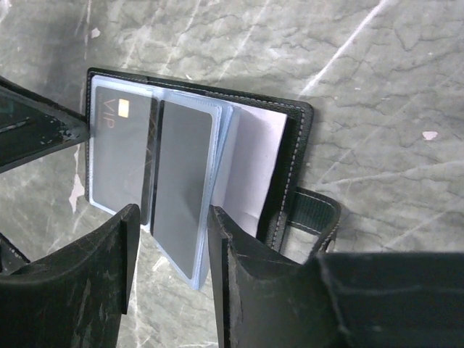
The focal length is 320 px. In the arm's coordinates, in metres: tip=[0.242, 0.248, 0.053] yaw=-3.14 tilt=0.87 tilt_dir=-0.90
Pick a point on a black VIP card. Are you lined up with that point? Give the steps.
Black VIP card: at (125, 110)
Going straight down, the gripper lands at: (203, 198)
Offset right in the picture ≈ -0.063 m
Offset up in the picture ≈ 0.045 m
Picture right, in the arm's axes = (cos(yaw), sin(yaw)) = (cos(-3.14), sin(-3.14)) = (-1.000, -0.002)
Picture up, in the arm's axes = (-sin(yaw), cos(yaw)) = (0.002, -1.000)
Move = offset right × picture right + offset up × picture up = -0.063 × (-1.000, -0.002) + 0.045 × (0.002, -1.000) = (0.063, -0.045) m
Target = tip + move = (0.242, 0.248) + (0.063, -0.045) = (0.305, 0.203) m
Length of the move = √(0.063² + (-0.045)²) = 0.077 m
Lined up (within 0.02 m)? 0.077 ≥ 0.02, so no
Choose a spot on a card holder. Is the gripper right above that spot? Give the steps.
Card holder: at (174, 94)
Going straight down, the gripper lands at: (203, 198)
Offset right in the picture ≈ -0.021 m
Offset up in the picture ≈ 0.055 m
Picture right, in the arm's axes = (cos(yaw), sin(yaw)) = (cos(-3.14), sin(-3.14)) = (-1.000, -0.002)
Picture up, in the arm's axes = (-sin(yaw), cos(yaw)) = (0.002, -1.000)
Move = offset right × picture right + offset up × picture up = -0.021 × (-1.000, -0.002) + 0.055 × (0.002, -1.000) = (0.021, -0.055) m
Target = tip + move = (0.242, 0.248) + (0.021, -0.055) = (0.263, 0.193) m
Length of the move = √(0.021² + (-0.055)²) = 0.059 m
Lined up (within 0.02 m)? 0.059 ≥ 0.02, so no
